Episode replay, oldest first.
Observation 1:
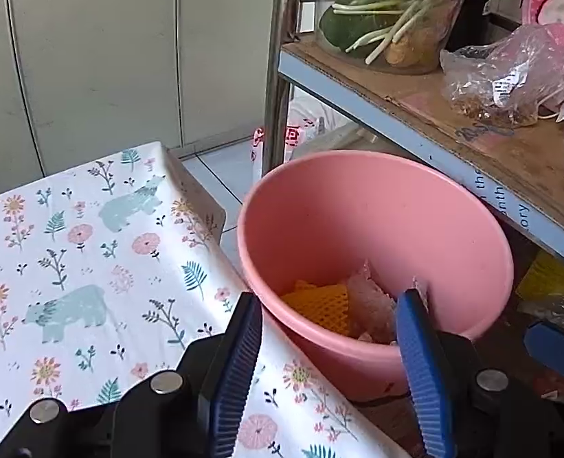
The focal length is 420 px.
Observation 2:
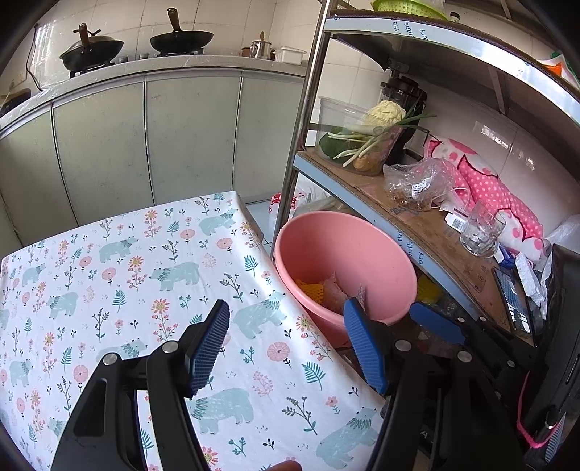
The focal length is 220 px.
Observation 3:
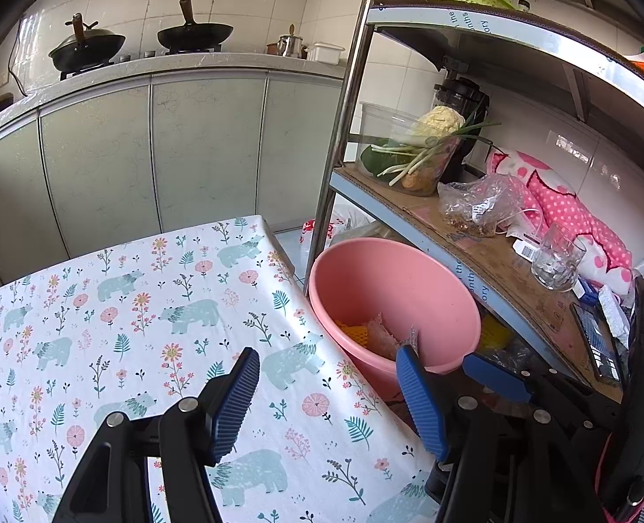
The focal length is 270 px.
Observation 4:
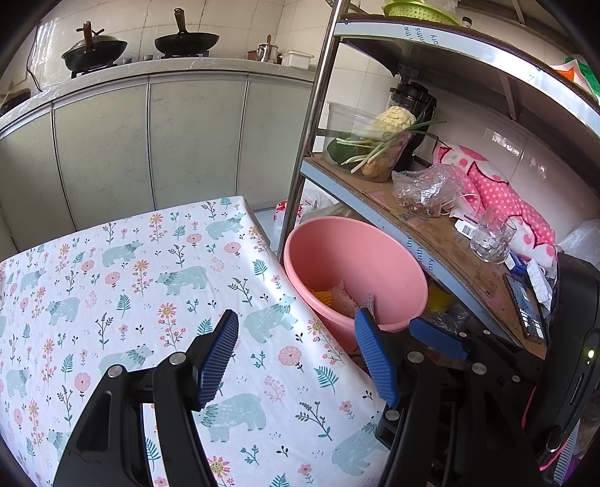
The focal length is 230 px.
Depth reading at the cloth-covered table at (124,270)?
about 23.8 centimeters

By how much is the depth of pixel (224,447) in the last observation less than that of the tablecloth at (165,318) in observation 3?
10.9 centimeters

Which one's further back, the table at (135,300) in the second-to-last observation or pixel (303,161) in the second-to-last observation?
pixel (303,161) in the second-to-last observation

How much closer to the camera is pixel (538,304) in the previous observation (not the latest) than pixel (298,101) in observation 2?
62.8 centimeters

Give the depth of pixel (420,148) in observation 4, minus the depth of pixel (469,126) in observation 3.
22.2 centimeters

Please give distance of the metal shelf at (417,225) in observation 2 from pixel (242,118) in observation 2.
about 83.4 centimeters

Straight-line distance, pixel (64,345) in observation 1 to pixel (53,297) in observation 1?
about 4.3 centimeters

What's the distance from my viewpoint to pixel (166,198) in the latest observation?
about 85.7 centimeters

